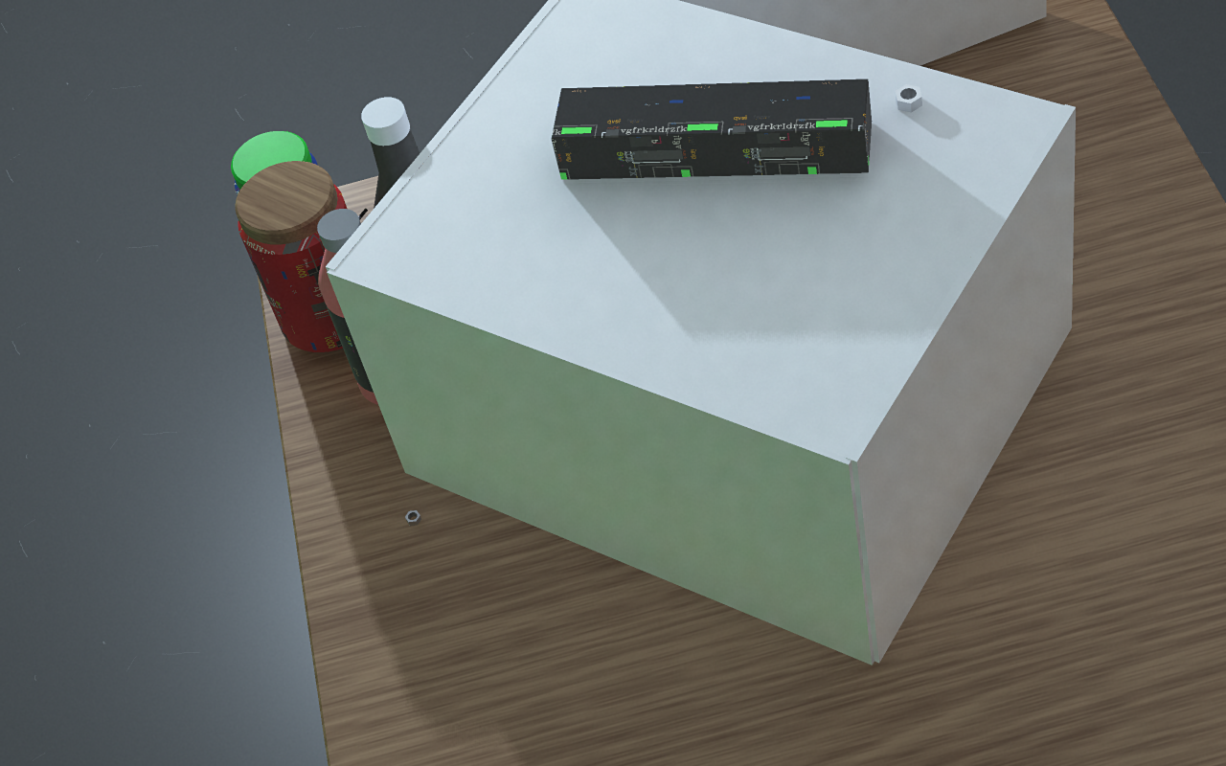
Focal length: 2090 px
Seen from the camera, of point x=491, y=49 and the jar at pixel x=290, y=246 the further one is point x=491, y=49.
Along the camera's viewing axis, the nut at pixel x=910, y=102 is 1.35m out.
Between the box at pixel x=714, y=129 and point x=65, y=583, the lens is nearest to the box at pixel x=714, y=129.
The scene depth at point x=452, y=228 is 1.36m.
